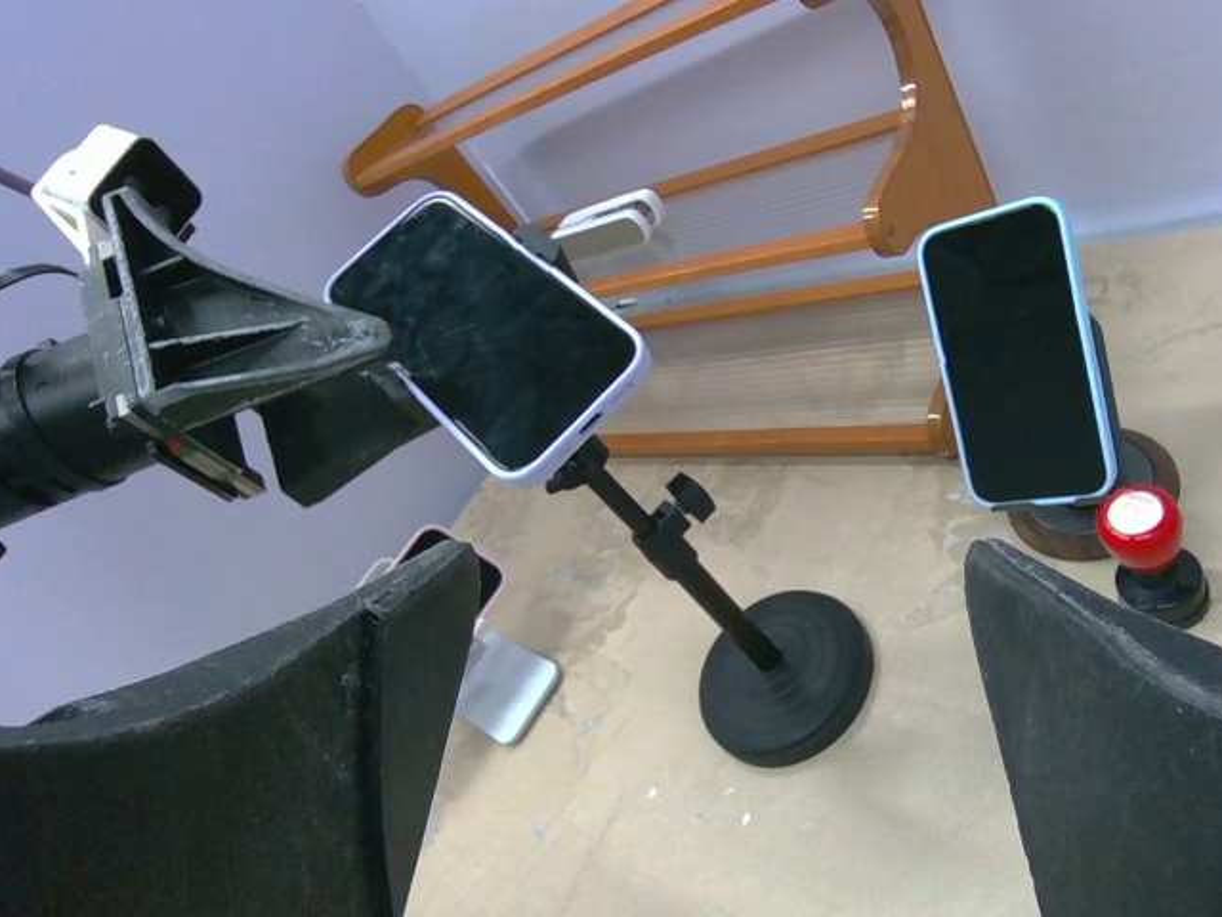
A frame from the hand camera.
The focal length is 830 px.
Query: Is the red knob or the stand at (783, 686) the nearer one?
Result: The red knob.
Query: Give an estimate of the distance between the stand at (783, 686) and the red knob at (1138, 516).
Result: Approx. 0.215 m.
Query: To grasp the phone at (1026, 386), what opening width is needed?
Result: Approx. 0.075 m.
